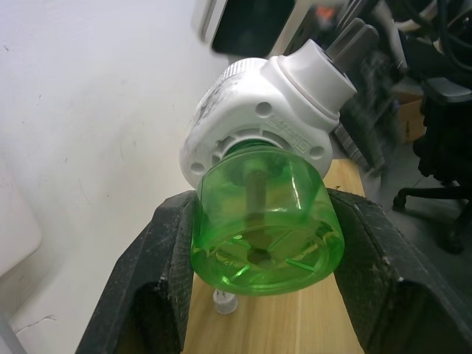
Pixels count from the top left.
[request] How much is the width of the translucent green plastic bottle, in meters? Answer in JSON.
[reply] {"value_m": 0.040}
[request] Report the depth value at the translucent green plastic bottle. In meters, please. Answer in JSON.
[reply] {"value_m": 0.077}
